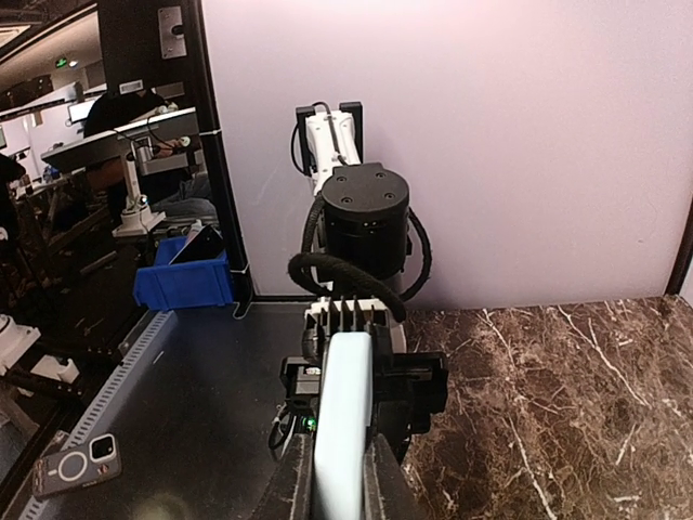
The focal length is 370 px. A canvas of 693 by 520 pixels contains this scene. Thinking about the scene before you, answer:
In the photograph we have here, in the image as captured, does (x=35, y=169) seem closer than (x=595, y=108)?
No

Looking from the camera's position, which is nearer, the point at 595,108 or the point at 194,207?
the point at 595,108

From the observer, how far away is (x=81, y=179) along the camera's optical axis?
10.476 ft

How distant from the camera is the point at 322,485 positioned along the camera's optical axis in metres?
0.07

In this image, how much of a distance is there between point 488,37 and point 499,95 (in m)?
0.10

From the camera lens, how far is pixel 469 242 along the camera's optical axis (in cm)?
66.7

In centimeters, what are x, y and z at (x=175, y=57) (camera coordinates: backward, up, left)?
(-65.4, 42.8, 34.0)

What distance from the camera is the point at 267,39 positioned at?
0.53 m

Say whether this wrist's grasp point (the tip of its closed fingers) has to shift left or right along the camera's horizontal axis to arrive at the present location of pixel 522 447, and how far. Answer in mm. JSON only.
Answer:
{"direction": "right", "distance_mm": 245}

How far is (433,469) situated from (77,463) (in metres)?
0.51

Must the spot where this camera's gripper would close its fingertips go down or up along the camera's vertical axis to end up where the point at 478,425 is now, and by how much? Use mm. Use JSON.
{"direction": "down", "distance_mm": 174}

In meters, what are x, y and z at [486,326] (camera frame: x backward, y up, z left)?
(-0.631, -0.119, -0.273)

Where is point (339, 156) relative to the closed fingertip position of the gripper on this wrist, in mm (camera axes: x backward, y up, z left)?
(-297, 165, -3)

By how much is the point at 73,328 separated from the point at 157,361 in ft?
6.64

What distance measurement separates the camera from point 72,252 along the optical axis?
121.27 inches

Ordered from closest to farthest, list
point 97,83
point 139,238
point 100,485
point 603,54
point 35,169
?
point 100,485
point 603,54
point 139,238
point 35,169
point 97,83

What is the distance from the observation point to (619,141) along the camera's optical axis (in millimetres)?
533

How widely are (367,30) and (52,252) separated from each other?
11.714 feet

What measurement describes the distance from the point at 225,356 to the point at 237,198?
0.29m

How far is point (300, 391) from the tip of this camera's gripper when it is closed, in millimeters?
113

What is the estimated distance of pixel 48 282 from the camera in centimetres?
258.8

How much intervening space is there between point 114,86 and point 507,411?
35.34 inches

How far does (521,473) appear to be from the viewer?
0.37 metres

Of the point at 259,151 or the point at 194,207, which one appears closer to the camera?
the point at 259,151

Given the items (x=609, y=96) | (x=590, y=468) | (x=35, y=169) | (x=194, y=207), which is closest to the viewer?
(x=590, y=468)

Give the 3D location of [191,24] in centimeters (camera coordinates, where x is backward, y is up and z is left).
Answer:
(-50.7, 40.0, 24.6)

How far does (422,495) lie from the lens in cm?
37.5
